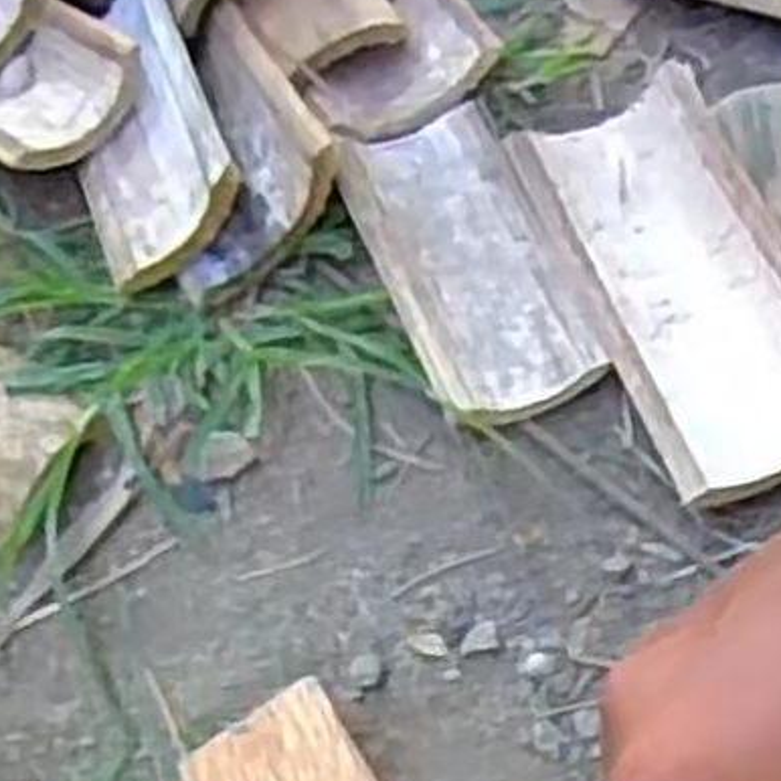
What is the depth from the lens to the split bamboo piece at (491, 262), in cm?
56.0
